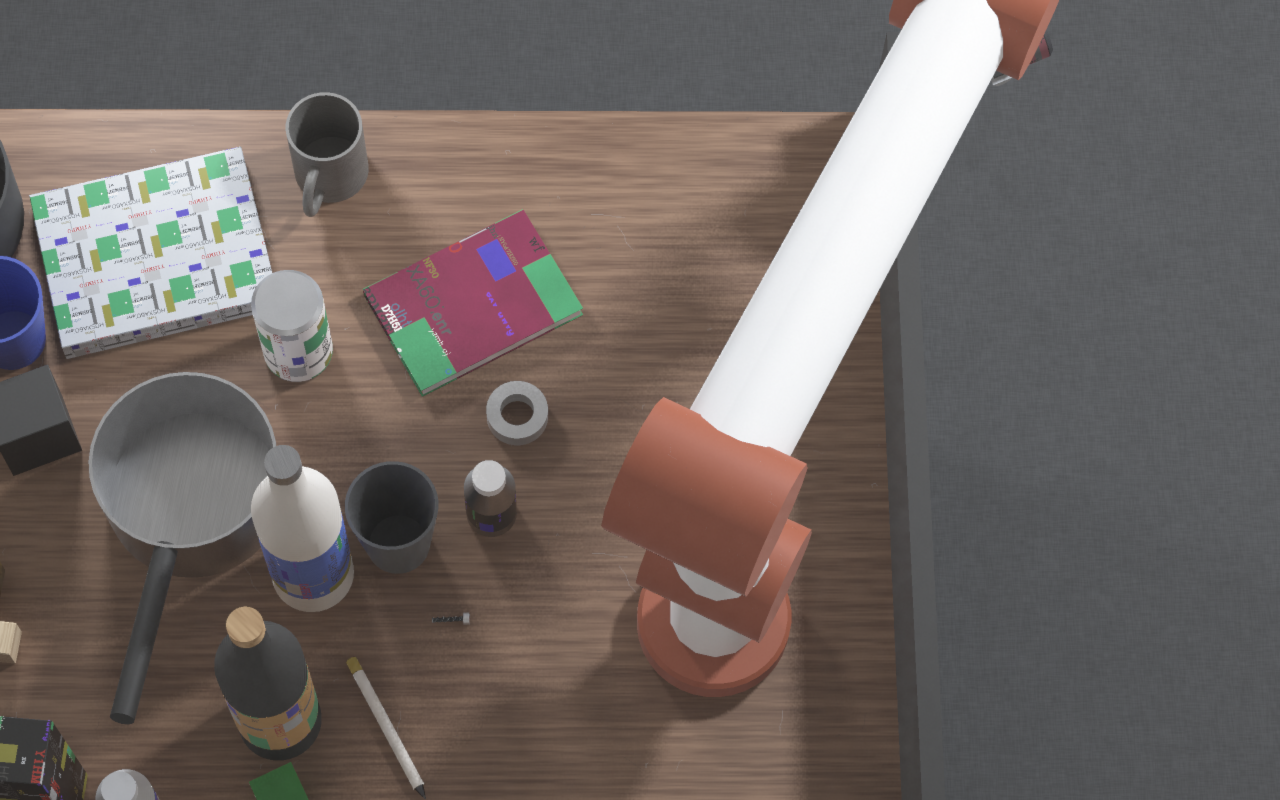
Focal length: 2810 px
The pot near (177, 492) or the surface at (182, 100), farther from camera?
surface at (182, 100)
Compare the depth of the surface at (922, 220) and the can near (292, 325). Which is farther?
surface at (922, 220)
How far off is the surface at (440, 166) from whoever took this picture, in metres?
2.77
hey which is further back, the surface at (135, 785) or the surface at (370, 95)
surface at (370, 95)
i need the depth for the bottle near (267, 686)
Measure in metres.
2.36
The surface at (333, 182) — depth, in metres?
2.71
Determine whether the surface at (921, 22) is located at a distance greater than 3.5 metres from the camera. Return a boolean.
False
